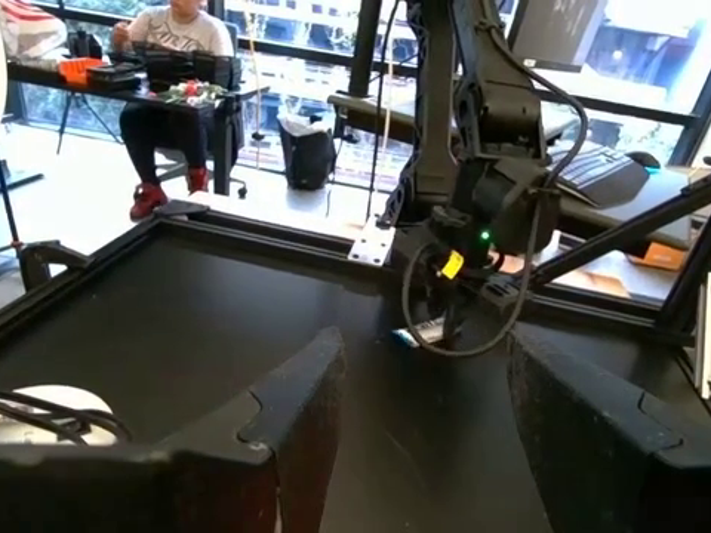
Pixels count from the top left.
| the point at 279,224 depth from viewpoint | 0.733 m. |
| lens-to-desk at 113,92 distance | 1.815 m. |
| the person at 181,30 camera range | 2.229 m. |
